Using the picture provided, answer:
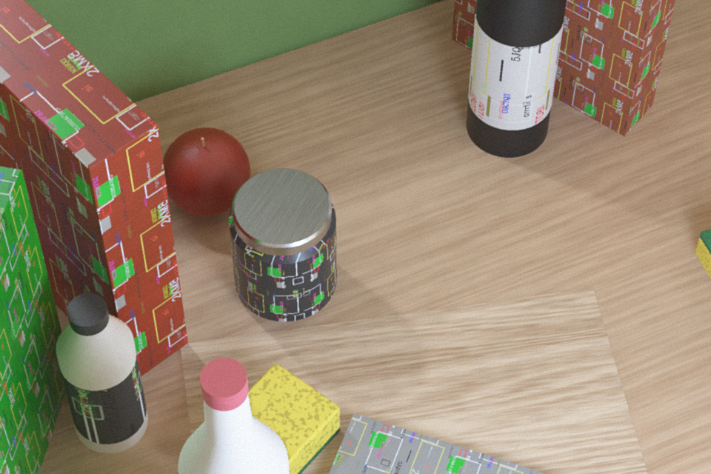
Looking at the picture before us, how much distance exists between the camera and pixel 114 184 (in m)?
1.258

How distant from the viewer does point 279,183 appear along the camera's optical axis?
56.89 inches

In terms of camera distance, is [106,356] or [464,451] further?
[464,451]

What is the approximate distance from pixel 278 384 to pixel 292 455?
6.7cm

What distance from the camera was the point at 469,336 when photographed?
58.61 inches

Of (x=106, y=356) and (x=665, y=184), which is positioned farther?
(x=665, y=184)

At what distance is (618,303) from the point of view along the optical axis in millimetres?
1510

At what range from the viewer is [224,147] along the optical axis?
59.89 inches

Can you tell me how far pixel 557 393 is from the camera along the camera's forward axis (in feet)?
4.777

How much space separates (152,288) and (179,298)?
4.3 centimetres

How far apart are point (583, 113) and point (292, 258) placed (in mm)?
363

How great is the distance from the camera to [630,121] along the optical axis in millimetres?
1607

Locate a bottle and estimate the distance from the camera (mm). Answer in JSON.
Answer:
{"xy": [101, 376], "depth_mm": 1329}

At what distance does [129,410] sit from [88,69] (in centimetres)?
28.1

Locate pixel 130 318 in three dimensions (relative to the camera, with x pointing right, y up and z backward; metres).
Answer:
(-0.179, -0.064, -1.391)

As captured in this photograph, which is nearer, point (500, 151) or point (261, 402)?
point (261, 402)

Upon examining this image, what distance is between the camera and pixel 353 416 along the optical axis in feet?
4.685

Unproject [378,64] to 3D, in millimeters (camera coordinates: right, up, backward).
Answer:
(22, 165, -1670)
